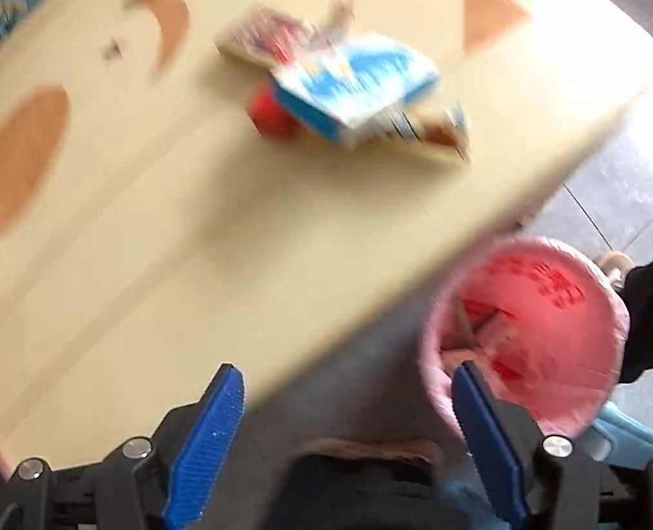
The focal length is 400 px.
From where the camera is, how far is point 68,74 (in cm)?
37.2

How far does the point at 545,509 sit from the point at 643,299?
549 millimetres

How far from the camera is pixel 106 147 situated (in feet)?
1.060

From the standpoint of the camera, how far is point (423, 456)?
581 mm

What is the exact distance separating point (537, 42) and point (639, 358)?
0.445 m

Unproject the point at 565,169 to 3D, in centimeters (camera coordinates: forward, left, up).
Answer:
(25.0, -17.5, 7.3)

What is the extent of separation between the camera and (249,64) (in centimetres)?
31.3

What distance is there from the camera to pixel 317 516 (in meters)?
0.319

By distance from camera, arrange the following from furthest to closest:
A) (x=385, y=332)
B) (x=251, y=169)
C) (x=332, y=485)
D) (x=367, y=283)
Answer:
(x=385, y=332)
(x=332, y=485)
(x=251, y=169)
(x=367, y=283)

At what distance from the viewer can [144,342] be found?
10.66 inches

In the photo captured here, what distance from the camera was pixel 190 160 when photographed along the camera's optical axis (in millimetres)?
299

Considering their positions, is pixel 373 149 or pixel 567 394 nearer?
pixel 373 149

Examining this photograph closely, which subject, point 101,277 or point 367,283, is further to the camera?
point 101,277

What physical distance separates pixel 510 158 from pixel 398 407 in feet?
1.751

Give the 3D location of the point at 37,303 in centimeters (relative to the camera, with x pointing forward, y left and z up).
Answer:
(30.1, 27.4, -3.5)

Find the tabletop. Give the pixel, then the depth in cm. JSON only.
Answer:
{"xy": [145, 257], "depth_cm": 28.6}

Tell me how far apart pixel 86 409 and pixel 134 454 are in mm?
265

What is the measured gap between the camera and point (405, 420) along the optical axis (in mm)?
663
